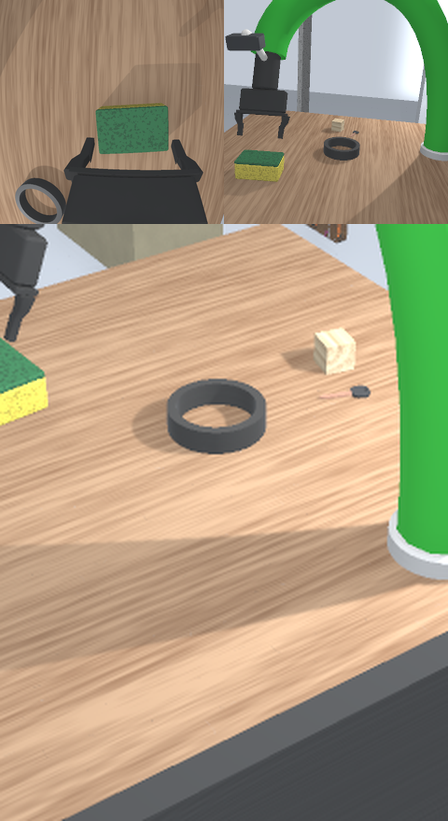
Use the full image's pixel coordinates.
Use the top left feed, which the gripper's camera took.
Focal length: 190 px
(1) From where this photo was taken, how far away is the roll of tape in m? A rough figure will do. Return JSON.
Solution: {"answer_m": 0.27}
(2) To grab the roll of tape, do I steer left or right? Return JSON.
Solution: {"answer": "left"}
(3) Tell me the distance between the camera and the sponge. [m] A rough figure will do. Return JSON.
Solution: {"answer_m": 0.23}
